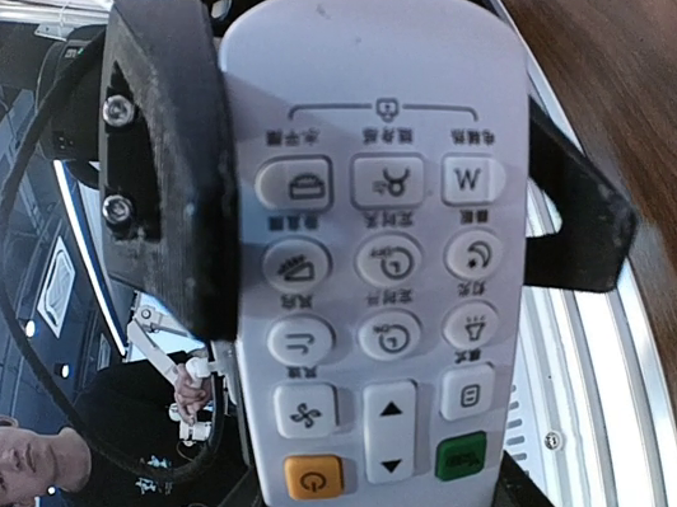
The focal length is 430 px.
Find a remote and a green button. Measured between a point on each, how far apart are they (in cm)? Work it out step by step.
Remote: pixel (378, 93), depth ~ 5.7 cm
Green button: pixel (461, 455), depth ~ 6.8 cm
Offset across the image ~ 5.9 cm
Depth offset = 6.8 - 5.7 = 1.1 cm
Distance = sqrt(offset across the image**2 + depth offset**2) = sqrt(5.9**2 + 1.1**2) = 6.0 cm
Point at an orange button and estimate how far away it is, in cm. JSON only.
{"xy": [313, 477], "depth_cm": 6.5}
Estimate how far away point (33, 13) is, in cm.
48.5
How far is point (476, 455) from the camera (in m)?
0.07
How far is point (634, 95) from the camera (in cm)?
19.9
